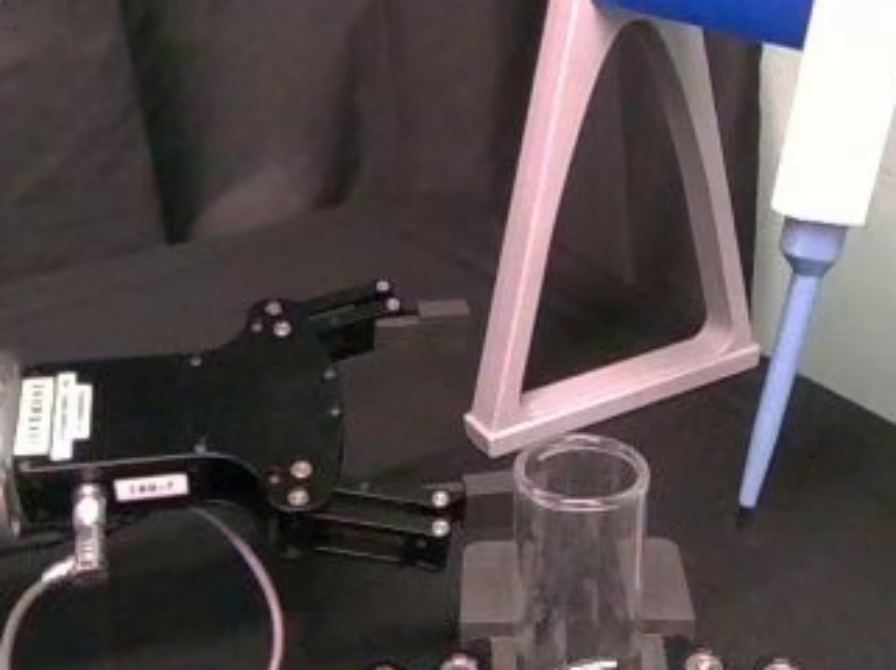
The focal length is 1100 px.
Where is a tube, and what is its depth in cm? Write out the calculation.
Pixel: (579, 484)
Edge pixels: (523, 615), (640, 615)
Apparent span = 640 - 523 = 117 px
True span: about 1.6 cm
Distance from the camera = focal length * true span / apparent span = 1100 * 1.6 / 117 = 15.0 cm
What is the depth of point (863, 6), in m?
0.311
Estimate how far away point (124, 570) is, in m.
0.453
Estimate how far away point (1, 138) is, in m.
0.706
